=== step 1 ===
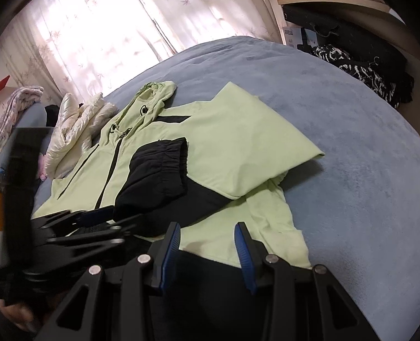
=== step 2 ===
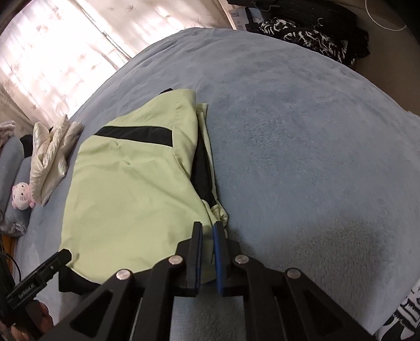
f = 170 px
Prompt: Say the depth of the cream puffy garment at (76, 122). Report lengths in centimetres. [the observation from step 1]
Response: 42.9

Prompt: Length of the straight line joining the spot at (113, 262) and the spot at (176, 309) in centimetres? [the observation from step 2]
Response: 8.0

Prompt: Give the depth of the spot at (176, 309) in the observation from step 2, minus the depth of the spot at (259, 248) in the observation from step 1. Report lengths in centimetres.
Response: 2.0

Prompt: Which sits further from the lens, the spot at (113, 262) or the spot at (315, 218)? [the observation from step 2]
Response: spot at (113, 262)

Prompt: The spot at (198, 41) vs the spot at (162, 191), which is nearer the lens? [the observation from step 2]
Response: spot at (162, 191)

